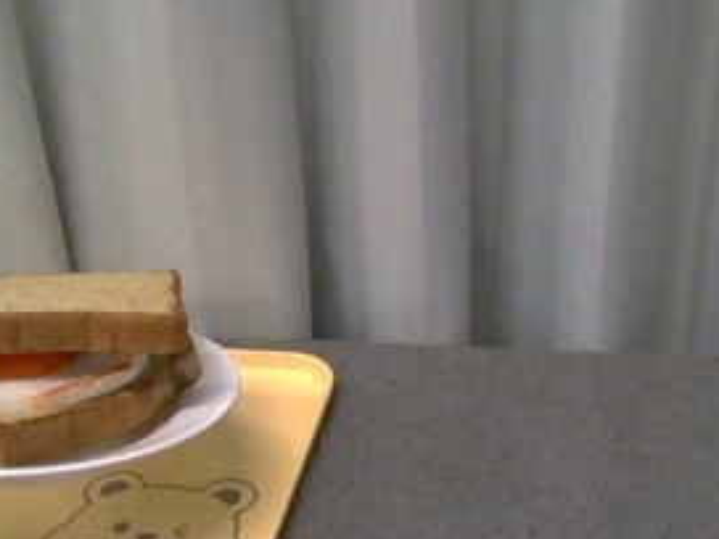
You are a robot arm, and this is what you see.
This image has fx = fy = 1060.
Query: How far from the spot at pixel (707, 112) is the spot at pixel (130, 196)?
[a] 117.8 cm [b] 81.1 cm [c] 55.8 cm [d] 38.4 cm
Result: d
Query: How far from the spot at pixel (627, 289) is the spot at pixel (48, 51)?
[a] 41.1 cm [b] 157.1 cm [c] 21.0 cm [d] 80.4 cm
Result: a
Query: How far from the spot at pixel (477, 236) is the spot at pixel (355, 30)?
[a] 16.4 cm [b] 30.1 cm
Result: a
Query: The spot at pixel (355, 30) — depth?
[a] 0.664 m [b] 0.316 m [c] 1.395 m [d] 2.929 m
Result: a
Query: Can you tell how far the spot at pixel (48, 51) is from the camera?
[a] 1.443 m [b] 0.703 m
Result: b
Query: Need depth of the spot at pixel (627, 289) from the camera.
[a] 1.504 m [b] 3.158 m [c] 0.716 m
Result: c
